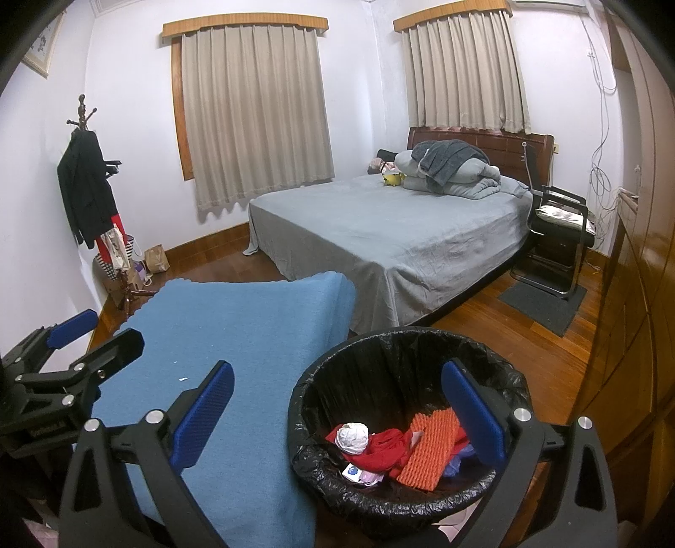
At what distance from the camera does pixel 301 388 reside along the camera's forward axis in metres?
0.364

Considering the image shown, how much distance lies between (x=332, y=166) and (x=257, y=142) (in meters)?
0.955

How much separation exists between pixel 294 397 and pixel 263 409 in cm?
5.7

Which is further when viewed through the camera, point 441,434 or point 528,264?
point 528,264

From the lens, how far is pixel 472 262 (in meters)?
1.187

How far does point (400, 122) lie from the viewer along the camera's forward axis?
2.830 m

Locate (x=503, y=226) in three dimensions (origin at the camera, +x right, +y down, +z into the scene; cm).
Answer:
(101.6, -37.4, 132.5)

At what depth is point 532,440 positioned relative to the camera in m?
0.052

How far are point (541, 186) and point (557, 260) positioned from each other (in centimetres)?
60.7

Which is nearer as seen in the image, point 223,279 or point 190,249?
point 223,279

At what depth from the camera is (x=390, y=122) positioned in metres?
2.953

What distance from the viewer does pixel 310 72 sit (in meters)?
2.170

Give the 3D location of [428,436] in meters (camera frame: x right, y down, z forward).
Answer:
(0.131, 0.216, 0.314)

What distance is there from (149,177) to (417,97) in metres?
3.056

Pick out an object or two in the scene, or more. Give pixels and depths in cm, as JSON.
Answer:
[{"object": "small printed wrapper", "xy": [359, 473], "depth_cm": 34.3}, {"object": "tiny white fleck", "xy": [184, 378], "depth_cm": 40.8}, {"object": "crumpled white ball", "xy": [352, 437], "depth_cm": 36.6}, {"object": "blue-covered table", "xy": [236, 350], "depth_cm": 47.3}, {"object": "bin", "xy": [405, 426], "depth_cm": 42.2}]

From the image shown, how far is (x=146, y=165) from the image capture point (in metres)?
1.791

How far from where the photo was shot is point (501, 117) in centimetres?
172.1

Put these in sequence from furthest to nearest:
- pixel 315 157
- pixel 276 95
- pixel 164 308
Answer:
pixel 315 157, pixel 276 95, pixel 164 308
